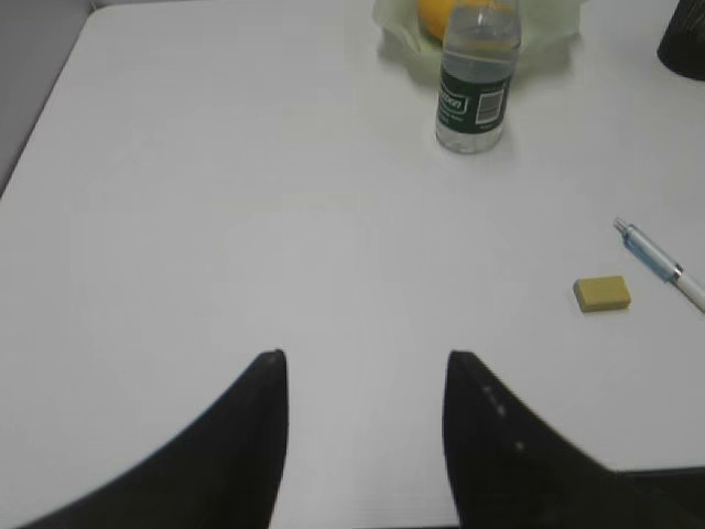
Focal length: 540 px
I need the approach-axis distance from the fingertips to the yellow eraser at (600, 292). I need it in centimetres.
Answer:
about 24.4 centimetres
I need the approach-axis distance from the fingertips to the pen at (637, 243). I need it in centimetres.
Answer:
about 28.2 centimetres
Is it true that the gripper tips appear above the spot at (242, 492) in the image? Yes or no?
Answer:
yes
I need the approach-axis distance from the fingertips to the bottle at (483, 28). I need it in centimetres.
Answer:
about 33.0 centimetres
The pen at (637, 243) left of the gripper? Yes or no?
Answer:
no
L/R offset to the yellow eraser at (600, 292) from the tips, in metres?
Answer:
0.168 metres right
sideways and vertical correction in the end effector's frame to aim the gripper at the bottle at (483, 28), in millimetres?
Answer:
90 millimetres right; 81 millimetres up
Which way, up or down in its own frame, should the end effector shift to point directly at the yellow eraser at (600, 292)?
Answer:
down
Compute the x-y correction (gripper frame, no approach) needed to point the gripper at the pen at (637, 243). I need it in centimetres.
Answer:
20.7 centimetres right; 6.8 centimetres down
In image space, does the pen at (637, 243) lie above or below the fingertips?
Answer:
above
